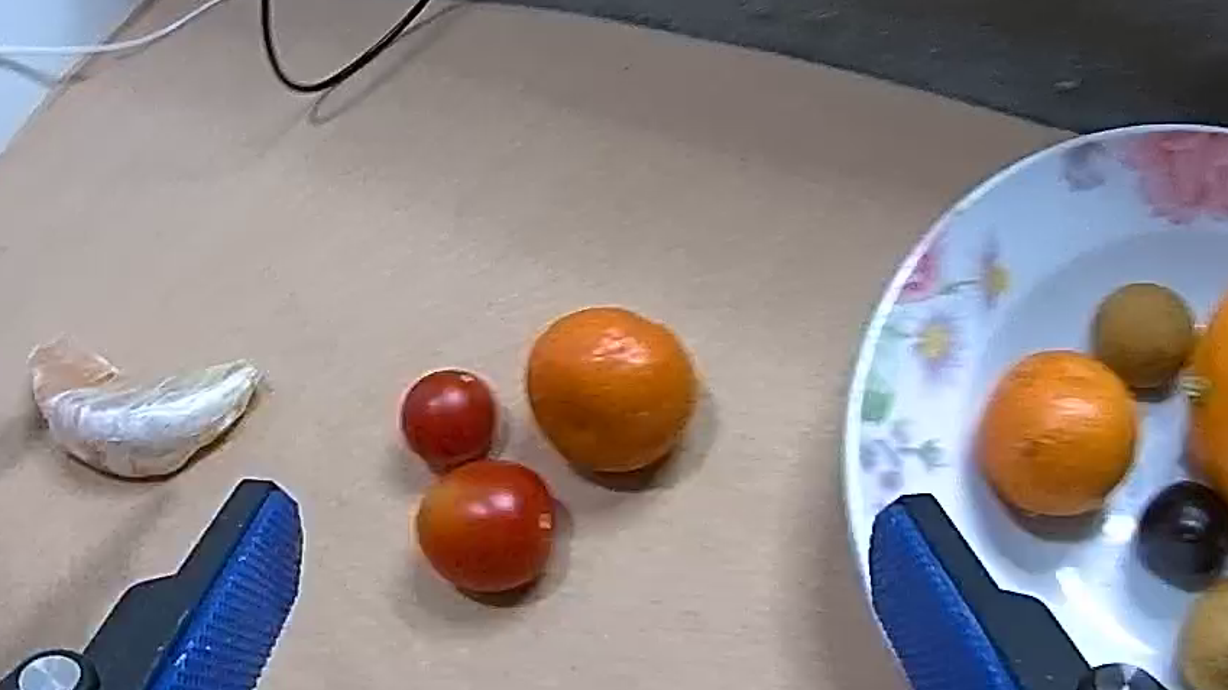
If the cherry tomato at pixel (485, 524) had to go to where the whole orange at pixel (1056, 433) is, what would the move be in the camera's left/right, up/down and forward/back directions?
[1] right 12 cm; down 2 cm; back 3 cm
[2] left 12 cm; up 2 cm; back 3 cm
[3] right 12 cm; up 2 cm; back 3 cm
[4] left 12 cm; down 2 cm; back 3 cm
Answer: [3]
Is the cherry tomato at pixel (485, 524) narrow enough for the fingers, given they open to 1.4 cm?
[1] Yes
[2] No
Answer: [2]
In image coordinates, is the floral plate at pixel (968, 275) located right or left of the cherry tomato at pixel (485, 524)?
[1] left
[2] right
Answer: [2]
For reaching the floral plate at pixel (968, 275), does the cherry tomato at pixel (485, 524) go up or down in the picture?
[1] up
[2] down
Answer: [1]
